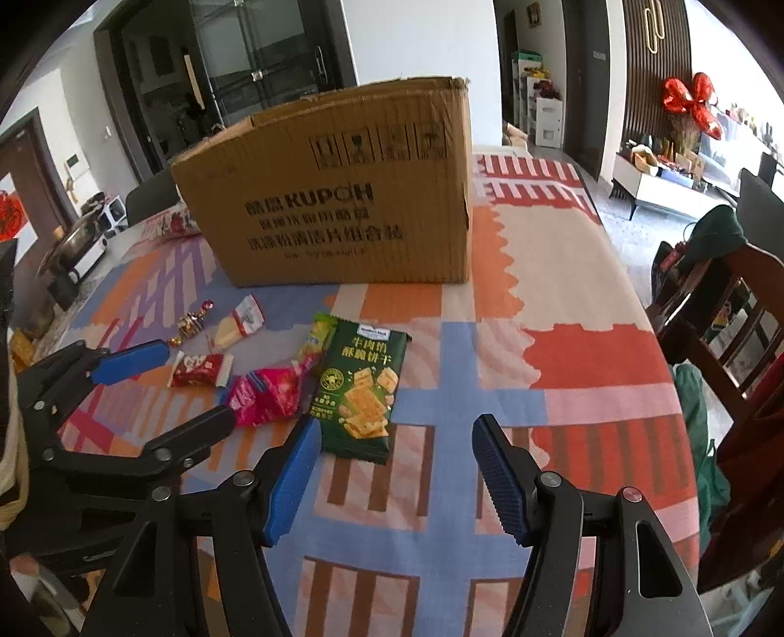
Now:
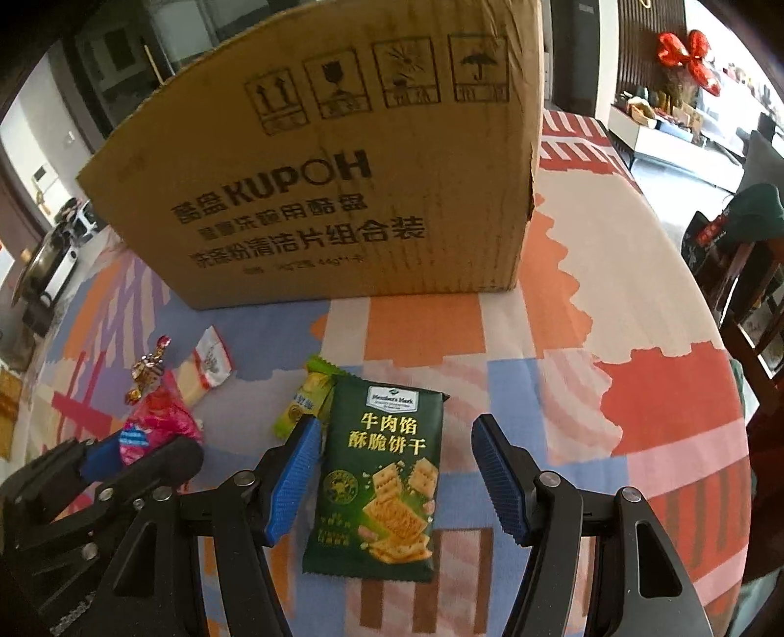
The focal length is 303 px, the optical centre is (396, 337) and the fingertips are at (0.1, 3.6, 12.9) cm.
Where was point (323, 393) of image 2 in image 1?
[326, 332]
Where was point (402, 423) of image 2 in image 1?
[378, 345]
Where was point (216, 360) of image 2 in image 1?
[252, 316]
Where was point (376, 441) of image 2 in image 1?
[359, 354]
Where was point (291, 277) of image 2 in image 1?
[316, 263]
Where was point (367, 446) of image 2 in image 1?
[353, 356]
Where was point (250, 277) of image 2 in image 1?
[287, 260]
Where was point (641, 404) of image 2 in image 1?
[560, 358]
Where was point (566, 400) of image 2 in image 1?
[494, 348]
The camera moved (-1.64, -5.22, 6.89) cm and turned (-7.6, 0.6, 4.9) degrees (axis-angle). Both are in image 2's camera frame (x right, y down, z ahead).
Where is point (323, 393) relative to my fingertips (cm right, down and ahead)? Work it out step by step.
Same point in image 1: (326, 332)
Lens distortion: small
Corrected for the turn = (326, 332) rotated by (7.6, -0.6, -4.9) degrees = (320, 298)
Disparity in y = 298 - 393 = -95 px
Pixels from centre = 298 - 337 = -39 px
Depth = (focal length · move down - pixels from centre · move ahead) / disparity = (303 · (-5.22) - (-39) · 6.89) / (-95) = (-1581.66 - (-268.71)) / (-95) = -1312.95 / (-95) = 13.8 cm
Right of the camera ≈ -3.5 cm
Down from the camera ≈ 2.6 cm
Offset = (right, down, depth) - fingertips = (-3.5, 2.6, 13.8) - (0.1, 3.6, 12.9) = (-3.6, -1.0, 0.9) cm
Between the fingers? maybe
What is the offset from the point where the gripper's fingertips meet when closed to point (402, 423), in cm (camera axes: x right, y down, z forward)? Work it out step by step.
Same point in image 1: (378, 345)
Lens distortion: small
Corrected for the turn = (378, 345) rotated by (7.6, -0.6, -4.9) degrees = (374, 306)
Disparity in y = 306 - 423 = -117 px
Pixels from centre = 306 - 337 = -31 px
Depth = (focal length · move down - pixels from centre · move ahead) / disparity = (303 · (-5.22) - (-31) · 6.89) / (-117) = (-1581.66 - (-213.59)) / (-117) = -1368.07 / (-117) = 11.7 cm
Right of the camera = (x - centre x) · depth / focal length = (402 - 396) · 11.7 / 303 = 0.2 cm
Down from the camera = (y - centre y) · depth / focal length = (423 - 337) · 11.7 / 303 = 3.3 cm
Offset = (right, down, depth) - fingertips = (0.2, 3.3, 11.7) - (0.1, 3.6, 12.9) = (0.1, -0.3, -1.2) cm
Between the fingers? yes
